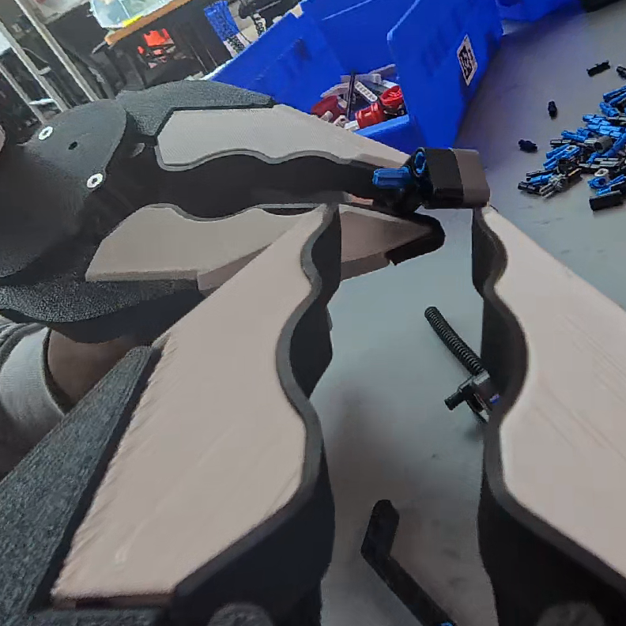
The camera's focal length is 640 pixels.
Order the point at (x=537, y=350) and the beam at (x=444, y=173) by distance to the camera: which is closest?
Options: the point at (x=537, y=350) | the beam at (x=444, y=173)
the point at (x=537, y=350)
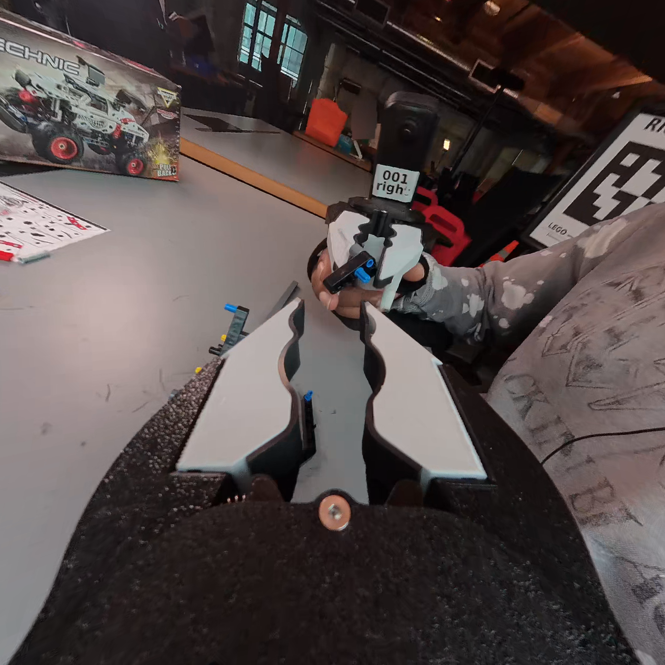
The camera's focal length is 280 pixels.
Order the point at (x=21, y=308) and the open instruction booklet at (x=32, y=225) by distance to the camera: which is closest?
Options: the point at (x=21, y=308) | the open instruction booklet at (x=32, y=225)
the point at (x=21, y=308)
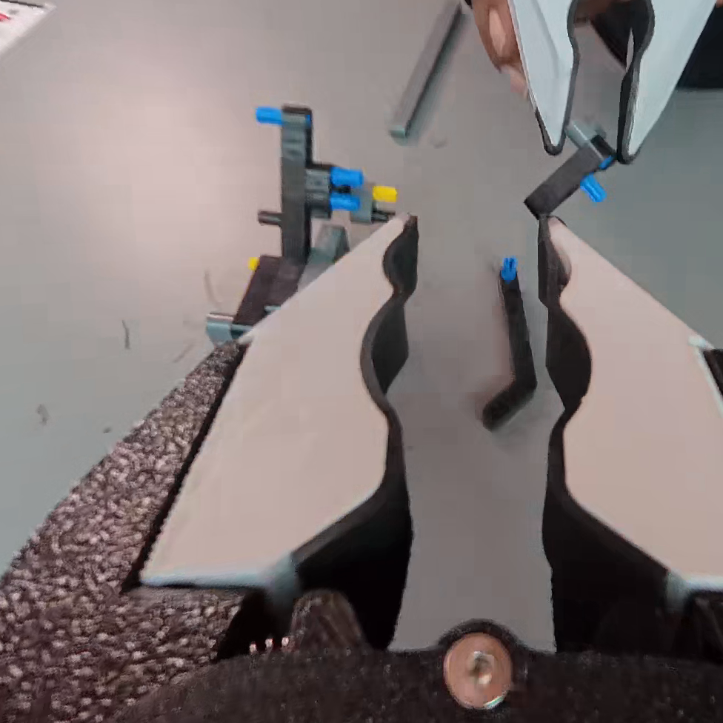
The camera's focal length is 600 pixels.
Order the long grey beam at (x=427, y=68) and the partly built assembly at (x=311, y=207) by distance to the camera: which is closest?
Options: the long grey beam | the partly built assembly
the partly built assembly
